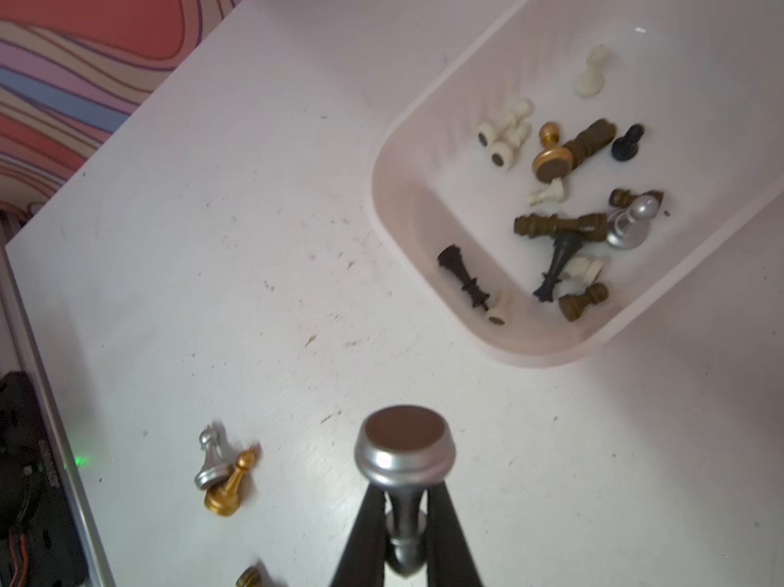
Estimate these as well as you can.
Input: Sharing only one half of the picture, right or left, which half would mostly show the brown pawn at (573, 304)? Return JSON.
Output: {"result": "right"}
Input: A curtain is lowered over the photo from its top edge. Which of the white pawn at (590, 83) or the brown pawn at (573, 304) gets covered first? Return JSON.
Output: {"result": "the white pawn"}
